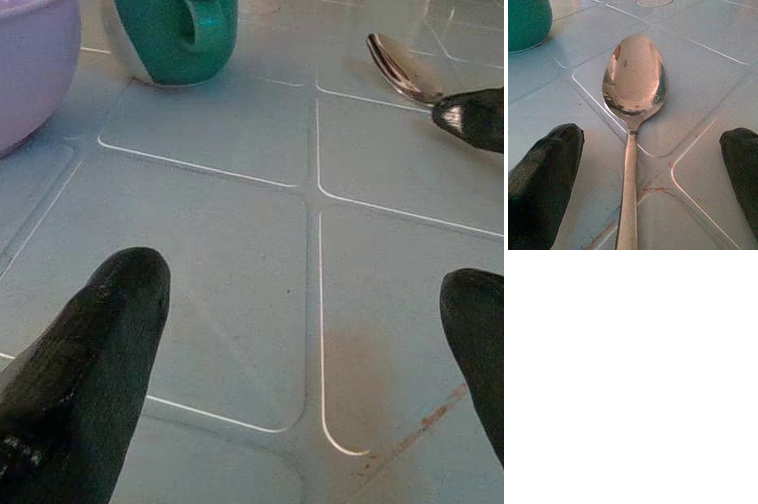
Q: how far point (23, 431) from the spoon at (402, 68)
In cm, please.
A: 27.5cm
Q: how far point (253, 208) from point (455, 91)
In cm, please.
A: 19.6cm
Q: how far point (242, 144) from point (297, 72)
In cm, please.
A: 10.1cm
